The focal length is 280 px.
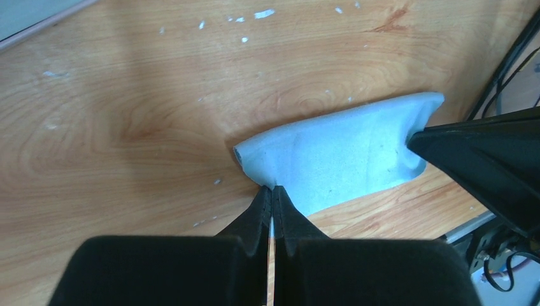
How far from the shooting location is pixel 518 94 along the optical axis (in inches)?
8.06

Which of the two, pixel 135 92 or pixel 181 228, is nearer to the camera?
pixel 135 92

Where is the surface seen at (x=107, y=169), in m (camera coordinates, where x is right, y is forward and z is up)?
(-0.068, 0.111, -0.006)

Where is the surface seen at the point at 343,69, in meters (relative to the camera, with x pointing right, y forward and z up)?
(0.036, 0.143, 0.045)

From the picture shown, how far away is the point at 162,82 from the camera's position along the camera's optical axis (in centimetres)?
10.7

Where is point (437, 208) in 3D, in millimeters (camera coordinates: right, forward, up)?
(149, 249, -48)

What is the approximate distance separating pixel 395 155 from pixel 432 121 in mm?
40

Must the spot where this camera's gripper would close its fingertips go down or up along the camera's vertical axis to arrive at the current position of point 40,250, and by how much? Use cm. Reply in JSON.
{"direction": "down", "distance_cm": 2.0}

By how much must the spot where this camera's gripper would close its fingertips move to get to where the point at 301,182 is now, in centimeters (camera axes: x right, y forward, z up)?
(1.6, 0.8, 0.4)

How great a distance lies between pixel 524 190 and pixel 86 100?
0.217 metres

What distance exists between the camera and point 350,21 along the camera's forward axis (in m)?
0.133

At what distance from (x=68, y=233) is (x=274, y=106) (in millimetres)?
105

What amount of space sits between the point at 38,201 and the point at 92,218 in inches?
0.77

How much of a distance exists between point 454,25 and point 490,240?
0.911 ft

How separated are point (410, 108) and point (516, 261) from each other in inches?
14.20

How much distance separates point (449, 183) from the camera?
240 millimetres

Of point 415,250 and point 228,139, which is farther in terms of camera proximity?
point 228,139

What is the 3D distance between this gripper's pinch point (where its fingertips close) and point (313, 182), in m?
0.027

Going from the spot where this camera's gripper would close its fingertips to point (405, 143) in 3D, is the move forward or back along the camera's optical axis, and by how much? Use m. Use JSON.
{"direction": "forward", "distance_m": 0.035}

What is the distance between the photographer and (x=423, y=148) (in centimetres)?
18.0

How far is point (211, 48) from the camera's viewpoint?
11.0 cm

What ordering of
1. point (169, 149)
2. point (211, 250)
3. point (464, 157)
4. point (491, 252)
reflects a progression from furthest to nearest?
1. point (491, 252)
2. point (464, 157)
3. point (169, 149)
4. point (211, 250)

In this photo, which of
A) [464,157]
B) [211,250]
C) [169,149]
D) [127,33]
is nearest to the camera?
[211,250]

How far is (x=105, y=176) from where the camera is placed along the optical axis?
11.2 centimetres

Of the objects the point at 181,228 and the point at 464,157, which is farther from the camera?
the point at 464,157

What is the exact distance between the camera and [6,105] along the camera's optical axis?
0.089 metres

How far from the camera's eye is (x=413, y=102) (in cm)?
16.9
